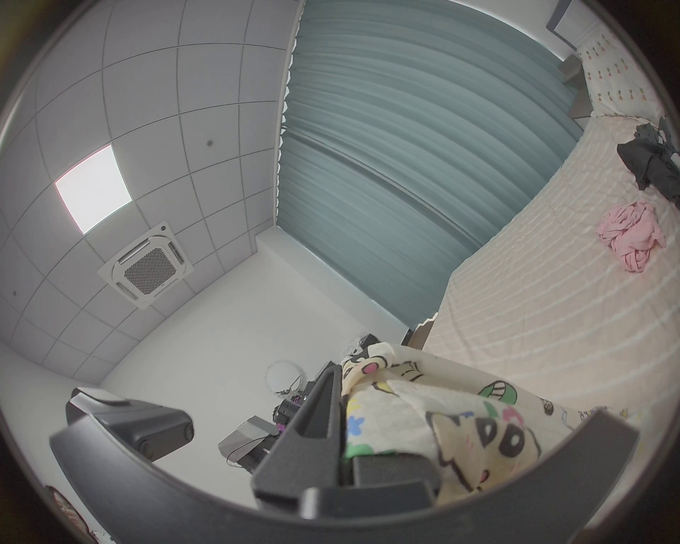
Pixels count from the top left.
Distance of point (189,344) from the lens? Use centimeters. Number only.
205.5
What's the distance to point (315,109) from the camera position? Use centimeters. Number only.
150.4
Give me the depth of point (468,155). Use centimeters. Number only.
105.0
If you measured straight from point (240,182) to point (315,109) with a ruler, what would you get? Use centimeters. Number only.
124.0
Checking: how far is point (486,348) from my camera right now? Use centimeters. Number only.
57.2
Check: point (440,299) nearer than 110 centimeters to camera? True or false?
False.
